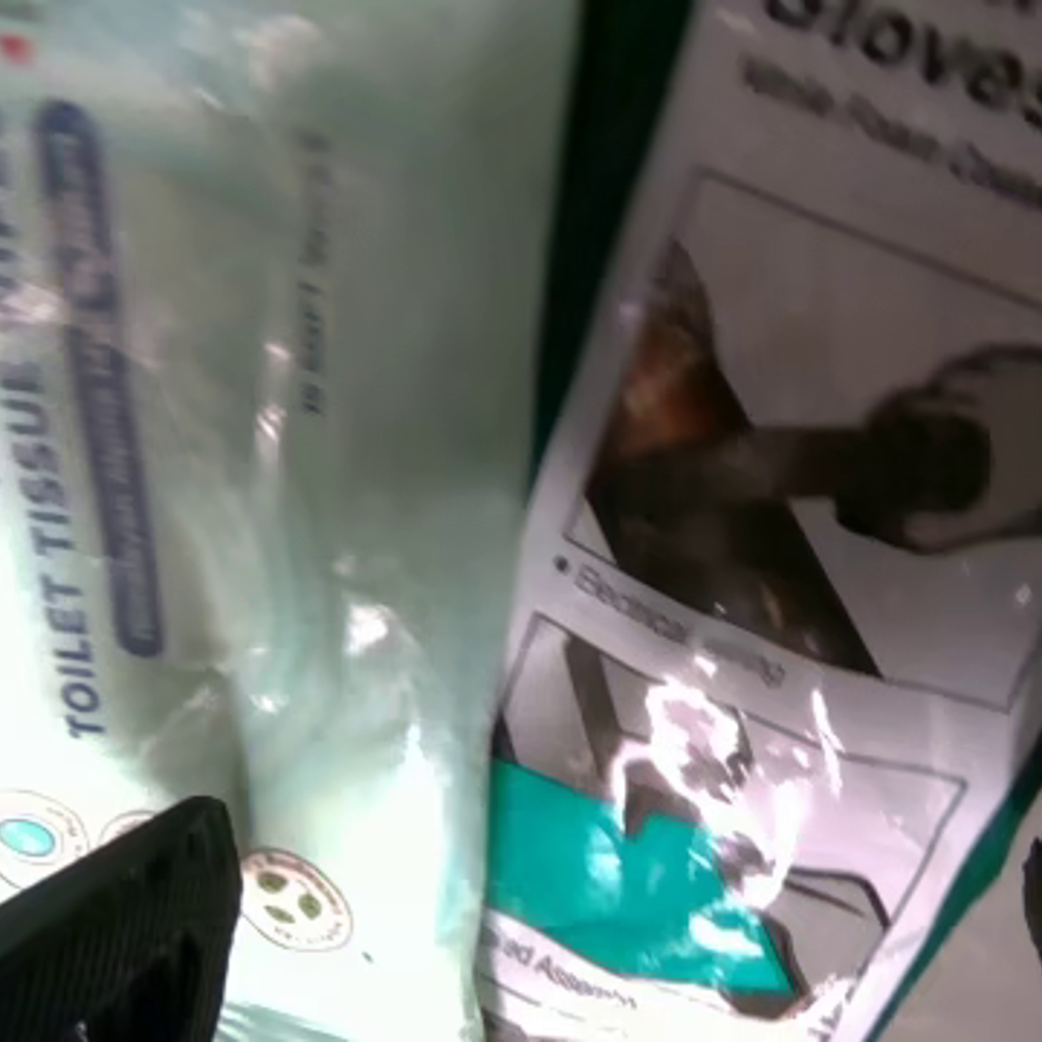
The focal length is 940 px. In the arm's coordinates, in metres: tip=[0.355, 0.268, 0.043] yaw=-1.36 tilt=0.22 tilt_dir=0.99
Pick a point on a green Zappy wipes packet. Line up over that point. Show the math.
Green Zappy wipes packet: at (140, 230)
Where the gripper would land: (629, 811)
Offset right in the image: about -0.039 m
Offset up in the image: about 0.061 m
Image right, in the arm's axes = (cos(yaw), sin(yaw)) = (cos(-1.36), sin(-1.36)) = (0.209, -0.978)
Image up, in the arm's axes = (-sin(yaw), cos(yaw)) = (0.978, 0.209)
Move = offset right * image right + offset up * image up = -0.039 * (0.209, -0.978) + 0.061 * (0.978, 0.209) = (0.052, 0.051) m
New position = tip + move = (0.355, 0.268) + (0.052, 0.051) = (0.407, 0.319) m
Distance to move = sqrt(0.052^2 + 0.051^2) = 0.073 m
Lined up before the move (within 0.02 m)? 0.073 >= 0.02, so no
